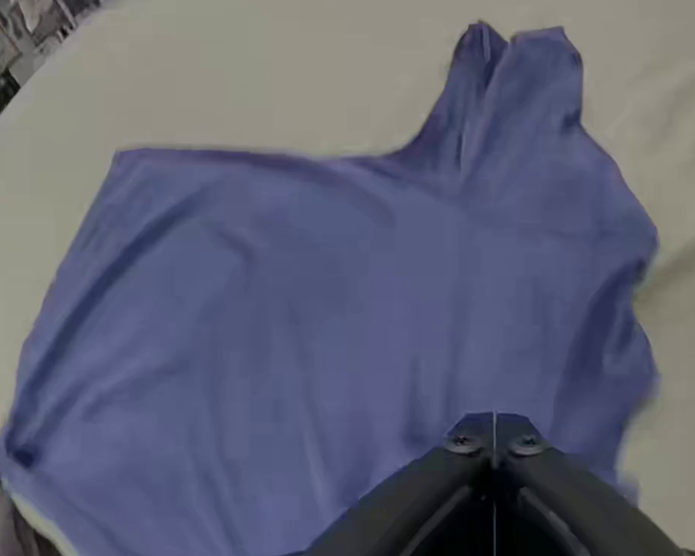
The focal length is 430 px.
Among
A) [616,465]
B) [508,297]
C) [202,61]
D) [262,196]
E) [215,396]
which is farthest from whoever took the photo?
[202,61]

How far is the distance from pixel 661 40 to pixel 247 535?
21.37 inches

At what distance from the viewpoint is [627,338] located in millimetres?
206

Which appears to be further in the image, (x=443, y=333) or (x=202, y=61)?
(x=202, y=61)

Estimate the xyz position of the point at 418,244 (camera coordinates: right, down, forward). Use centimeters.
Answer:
(4.7, -2.2, 28.4)

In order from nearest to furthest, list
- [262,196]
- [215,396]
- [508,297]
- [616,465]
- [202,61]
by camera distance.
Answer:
1. [616,465]
2. [508,297]
3. [215,396]
4. [262,196]
5. [202,61]

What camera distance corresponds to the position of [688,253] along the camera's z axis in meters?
0.210

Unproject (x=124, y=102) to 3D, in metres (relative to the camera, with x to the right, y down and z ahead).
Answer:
(-0.346, -0.235, 0.568)

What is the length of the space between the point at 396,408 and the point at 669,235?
20.4 cm

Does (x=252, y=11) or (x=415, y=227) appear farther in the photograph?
(x=252, y=11)

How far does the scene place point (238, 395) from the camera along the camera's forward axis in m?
0.287

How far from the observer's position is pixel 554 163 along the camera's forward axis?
0.270 m

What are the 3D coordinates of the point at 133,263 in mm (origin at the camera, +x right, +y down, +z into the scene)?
(-201, -8, 380)

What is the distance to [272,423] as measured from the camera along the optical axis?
27.0 centimetres

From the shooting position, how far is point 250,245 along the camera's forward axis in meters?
0.334

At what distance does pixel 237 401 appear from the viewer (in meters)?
0.286

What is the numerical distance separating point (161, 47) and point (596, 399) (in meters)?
0.766

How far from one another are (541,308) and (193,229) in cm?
28.7

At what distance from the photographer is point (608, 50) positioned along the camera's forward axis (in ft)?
1.020

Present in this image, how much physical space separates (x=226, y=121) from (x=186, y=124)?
0.066 meters

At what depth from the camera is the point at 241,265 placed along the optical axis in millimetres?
328

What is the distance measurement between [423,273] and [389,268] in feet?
0.079
